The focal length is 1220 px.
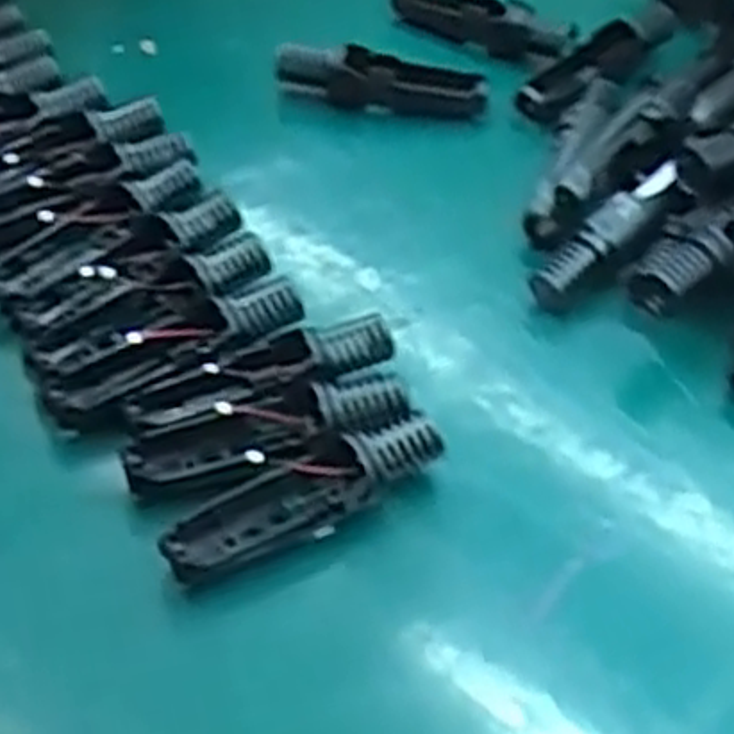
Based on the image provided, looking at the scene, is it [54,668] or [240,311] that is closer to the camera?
[54,668]

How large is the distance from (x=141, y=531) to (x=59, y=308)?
13.3 centimetres

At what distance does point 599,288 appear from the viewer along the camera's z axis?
23.85 inches

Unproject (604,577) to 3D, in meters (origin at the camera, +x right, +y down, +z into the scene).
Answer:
(0.096, 0.085, 0.484)

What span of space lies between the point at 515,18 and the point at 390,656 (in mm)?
436

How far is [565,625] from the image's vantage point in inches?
18.40

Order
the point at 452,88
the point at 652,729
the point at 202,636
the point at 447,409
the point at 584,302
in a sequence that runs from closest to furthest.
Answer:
the point at 652,729
the point at 202,636
the point at 447,409
the point at 584,302
the point at 452,88

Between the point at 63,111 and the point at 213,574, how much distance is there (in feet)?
0.99

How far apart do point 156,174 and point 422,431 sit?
220 millimetres

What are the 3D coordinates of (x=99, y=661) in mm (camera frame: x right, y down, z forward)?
(-104, 115, 472)

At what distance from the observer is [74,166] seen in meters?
0.64

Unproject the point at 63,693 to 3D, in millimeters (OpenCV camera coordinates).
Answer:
(-115, 125, 464)

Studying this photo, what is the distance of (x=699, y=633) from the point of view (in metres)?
0.46

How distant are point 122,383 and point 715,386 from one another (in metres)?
0.27

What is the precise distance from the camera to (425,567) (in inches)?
19.21

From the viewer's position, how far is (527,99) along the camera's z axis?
2.354 feet

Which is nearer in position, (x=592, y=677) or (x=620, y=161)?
(x=592, y=677)

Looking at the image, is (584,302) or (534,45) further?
(534,45)

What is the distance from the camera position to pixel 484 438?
529 mm

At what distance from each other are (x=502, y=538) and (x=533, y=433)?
0.194 ft

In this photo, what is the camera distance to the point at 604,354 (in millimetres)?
590

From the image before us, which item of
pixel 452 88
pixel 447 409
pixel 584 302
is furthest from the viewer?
pixel 452 88

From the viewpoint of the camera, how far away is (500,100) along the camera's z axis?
71.9 centimetres
